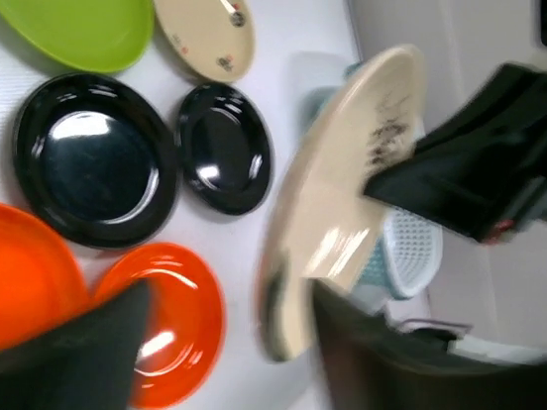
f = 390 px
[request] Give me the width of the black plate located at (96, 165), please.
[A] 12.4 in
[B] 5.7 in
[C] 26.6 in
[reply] B
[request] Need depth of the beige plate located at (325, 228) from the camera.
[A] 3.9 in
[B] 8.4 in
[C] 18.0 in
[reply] B
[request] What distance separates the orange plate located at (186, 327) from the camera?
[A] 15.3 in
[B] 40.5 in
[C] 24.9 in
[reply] A
